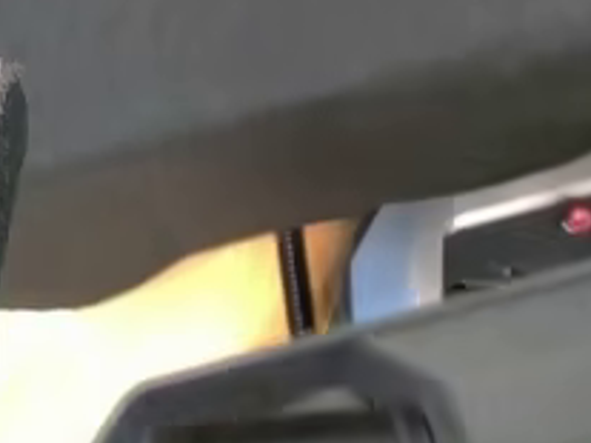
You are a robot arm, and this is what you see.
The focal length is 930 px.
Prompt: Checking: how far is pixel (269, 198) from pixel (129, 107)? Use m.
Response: approximately 0.091 metres

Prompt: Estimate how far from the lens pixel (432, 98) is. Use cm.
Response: approximately 41.4 centimetres

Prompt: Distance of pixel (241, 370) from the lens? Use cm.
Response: approximately 35.5 centimetres

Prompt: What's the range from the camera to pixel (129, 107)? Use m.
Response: approximately 0.397 metres

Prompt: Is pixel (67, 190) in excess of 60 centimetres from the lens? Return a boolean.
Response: false

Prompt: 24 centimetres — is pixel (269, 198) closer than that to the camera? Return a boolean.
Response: false

